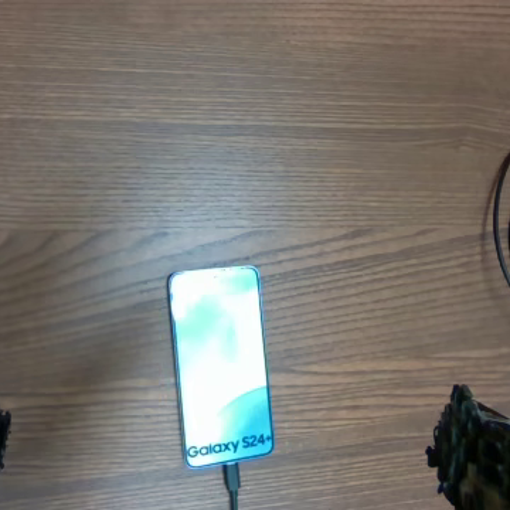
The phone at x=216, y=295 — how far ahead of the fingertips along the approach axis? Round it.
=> 10 inches along the approach axis.
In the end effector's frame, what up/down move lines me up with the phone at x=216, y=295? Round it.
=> You'd move 5 inches down.
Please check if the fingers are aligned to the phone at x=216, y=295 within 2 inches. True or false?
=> false
